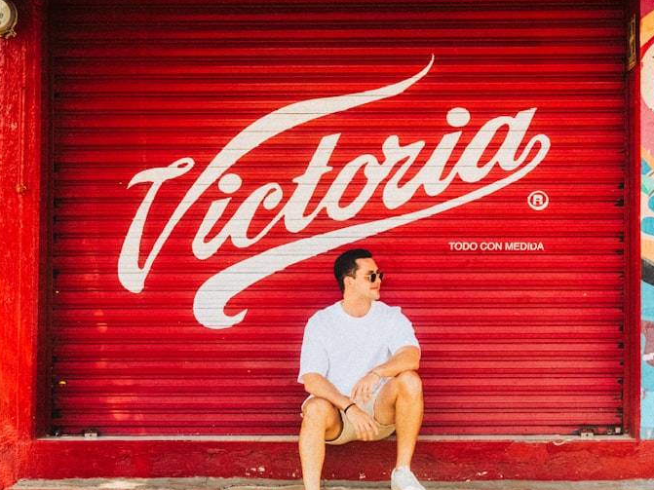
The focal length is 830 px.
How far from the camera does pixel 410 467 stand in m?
4.95

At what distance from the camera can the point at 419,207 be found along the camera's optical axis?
5265mm

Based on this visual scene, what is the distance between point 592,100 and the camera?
5211 mm

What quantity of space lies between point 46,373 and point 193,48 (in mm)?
2254

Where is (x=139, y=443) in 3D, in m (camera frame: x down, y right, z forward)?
(1.20, -1.13, 5.06)

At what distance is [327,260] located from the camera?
529 centimetres

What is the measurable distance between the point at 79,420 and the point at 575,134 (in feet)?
11.9

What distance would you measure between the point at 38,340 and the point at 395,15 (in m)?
3.02

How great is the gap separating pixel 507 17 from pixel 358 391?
254 cm

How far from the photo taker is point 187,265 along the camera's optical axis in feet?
17.5

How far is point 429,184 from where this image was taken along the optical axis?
5.27 metres

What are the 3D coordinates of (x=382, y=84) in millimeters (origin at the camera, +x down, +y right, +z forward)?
(-1021, 354, 5285)

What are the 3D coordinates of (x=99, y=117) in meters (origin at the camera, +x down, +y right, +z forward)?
(-0.81, -1.45, 5.36)

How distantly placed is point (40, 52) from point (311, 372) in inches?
101

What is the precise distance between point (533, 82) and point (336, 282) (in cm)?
178

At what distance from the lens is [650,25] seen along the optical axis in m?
4.94

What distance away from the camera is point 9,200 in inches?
200

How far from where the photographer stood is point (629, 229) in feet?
16.8
